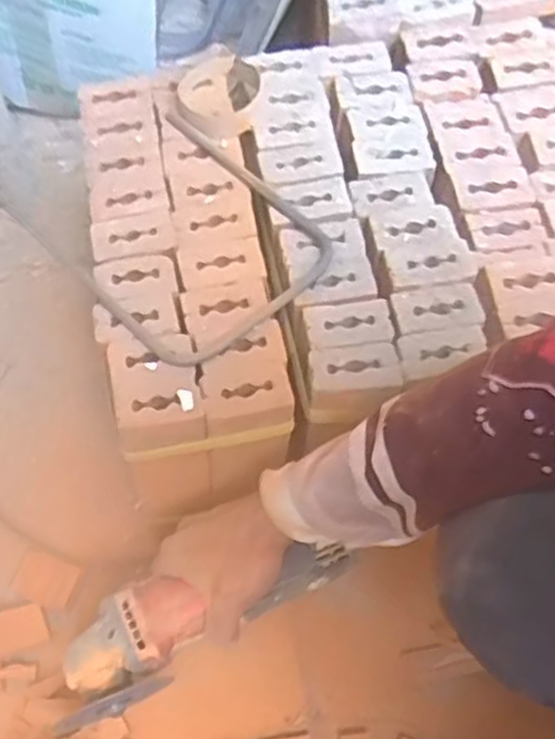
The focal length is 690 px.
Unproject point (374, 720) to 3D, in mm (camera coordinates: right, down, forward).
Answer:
(91, 319, 579)

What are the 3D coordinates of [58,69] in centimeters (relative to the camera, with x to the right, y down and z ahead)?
(-26.1, -33.2, 92.0)

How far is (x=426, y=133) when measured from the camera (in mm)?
651

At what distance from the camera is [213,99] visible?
0.654m

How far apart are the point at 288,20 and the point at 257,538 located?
62.6 cm

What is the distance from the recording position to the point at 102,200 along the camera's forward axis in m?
0.595

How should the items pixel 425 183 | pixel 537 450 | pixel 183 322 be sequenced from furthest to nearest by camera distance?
pixel 425 183, pixel 183 322, pixel 537 450

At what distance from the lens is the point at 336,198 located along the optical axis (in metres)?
0.603

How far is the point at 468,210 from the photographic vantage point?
2.026 ft

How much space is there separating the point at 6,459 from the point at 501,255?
1.663 feet

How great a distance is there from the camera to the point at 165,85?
66.7 centimetres

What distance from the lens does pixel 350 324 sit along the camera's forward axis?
54.6 centimetres

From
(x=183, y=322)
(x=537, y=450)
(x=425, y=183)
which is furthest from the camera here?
(x=425, y=183)

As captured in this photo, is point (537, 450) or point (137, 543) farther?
point (137, 543)

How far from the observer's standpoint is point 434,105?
2.239 feet

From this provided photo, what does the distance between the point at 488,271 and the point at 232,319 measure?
199mm

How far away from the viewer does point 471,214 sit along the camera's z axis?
0.617 m

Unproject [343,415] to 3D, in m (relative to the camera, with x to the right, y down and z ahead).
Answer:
(0.048, 0.039, 0.524)

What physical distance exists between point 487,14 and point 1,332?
0.589 m

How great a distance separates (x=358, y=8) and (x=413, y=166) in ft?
0.616

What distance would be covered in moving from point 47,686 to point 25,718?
35mm

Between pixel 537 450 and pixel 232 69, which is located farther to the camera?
pixel 232 69

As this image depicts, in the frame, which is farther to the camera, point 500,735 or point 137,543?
point 137,543
